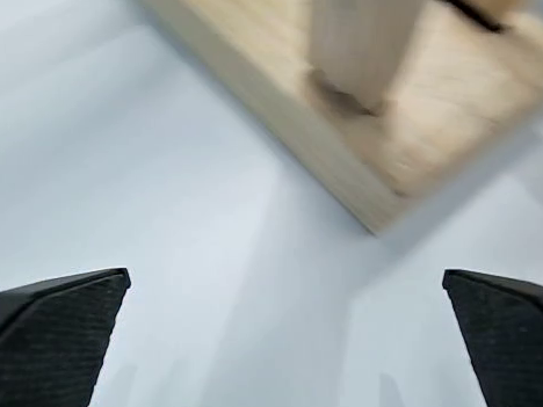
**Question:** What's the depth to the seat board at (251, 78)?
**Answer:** about 0.164 m

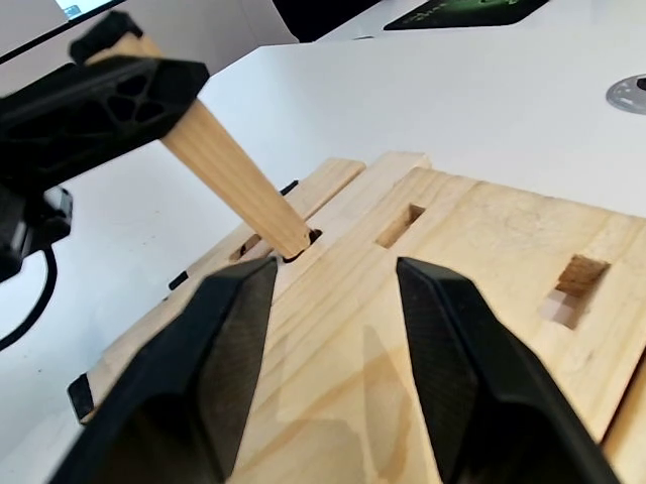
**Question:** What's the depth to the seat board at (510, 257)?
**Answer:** about 0.135 m

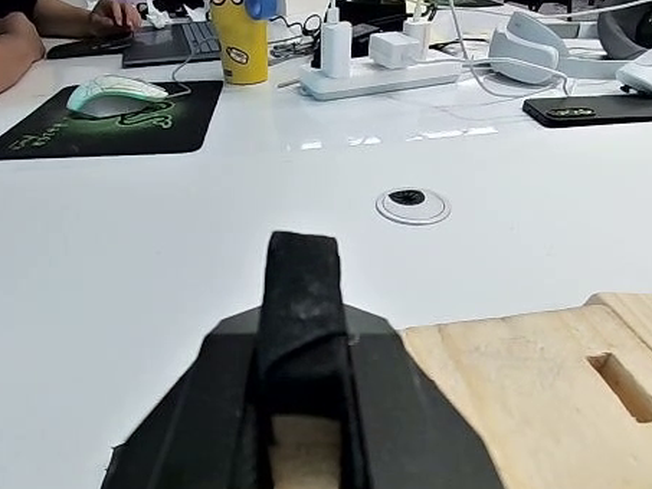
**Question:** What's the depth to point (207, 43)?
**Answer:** about 0.884 m

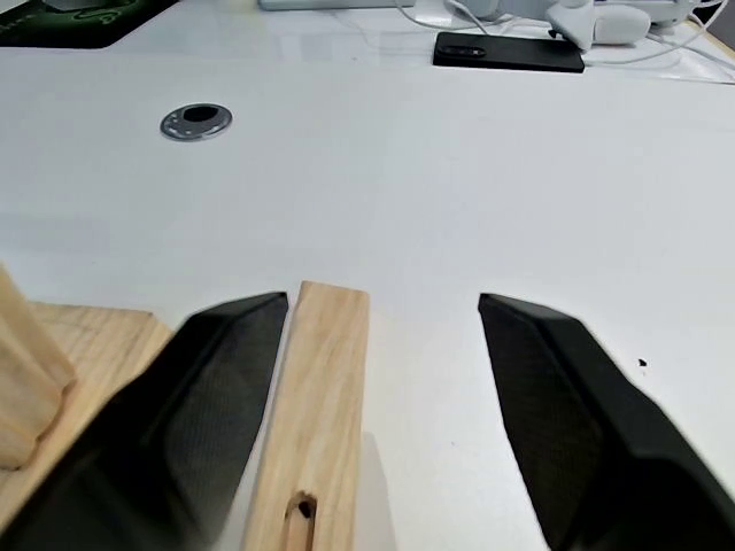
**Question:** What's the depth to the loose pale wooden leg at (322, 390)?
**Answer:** about 0.141 m

